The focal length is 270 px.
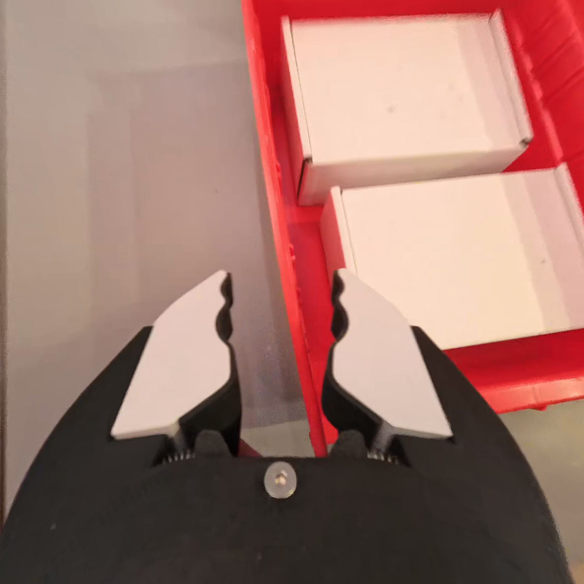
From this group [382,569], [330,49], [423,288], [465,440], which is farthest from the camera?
[330,49]

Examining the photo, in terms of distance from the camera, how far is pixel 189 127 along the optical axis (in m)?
0.230

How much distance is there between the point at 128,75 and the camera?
0.234 metres

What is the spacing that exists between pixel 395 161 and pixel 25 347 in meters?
0.292

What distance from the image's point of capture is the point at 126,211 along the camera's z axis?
0.698 feet

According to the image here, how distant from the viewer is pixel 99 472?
0.052 meters

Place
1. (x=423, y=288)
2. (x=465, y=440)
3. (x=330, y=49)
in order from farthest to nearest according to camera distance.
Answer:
(x=330, y=49) → (x=423, y=288) → (x=465, y=440)

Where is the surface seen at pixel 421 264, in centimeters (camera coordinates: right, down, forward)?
(7.8, -1.6, 16.4)

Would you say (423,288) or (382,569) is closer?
(382,569)

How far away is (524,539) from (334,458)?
0.033 m

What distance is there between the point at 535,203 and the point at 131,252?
28.6 cm

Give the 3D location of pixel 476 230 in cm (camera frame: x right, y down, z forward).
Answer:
(11.5, -3.8, 17.2)

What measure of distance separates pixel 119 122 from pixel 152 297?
0.515 feet

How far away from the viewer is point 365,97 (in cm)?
18.0

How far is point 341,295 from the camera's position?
10.6 cm

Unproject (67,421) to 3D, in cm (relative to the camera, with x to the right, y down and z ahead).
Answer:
(-5.2, 3.0, 6.0)

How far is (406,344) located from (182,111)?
0.263m

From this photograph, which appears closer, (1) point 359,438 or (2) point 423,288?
(1) point 359,438

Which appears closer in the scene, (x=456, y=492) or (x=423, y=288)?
(x=456, y=492)

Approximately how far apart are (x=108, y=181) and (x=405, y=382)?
25.8 centimetres

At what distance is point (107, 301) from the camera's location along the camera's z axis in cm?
19.9

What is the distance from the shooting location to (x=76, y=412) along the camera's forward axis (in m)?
0.062

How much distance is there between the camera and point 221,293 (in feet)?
0.352
